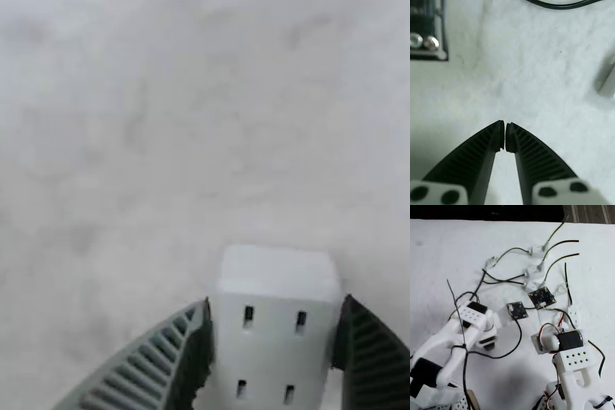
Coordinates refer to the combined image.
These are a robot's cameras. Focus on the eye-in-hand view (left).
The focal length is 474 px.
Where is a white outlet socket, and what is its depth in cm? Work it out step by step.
Pixel: (273, 339)
Edge pixels: (215, 337), (331, 349)
Apparent size = √((331 − 215)² + (349 − 337)²) = 117 px
Physical size ≈ 2.7 cm
Depth = focal length × physical size ÷ apparent size = 474 × 2.7 ÷ 117 = 10.9 cm
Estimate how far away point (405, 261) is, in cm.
12.4
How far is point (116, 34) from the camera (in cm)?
10.5
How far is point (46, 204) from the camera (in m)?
0.121
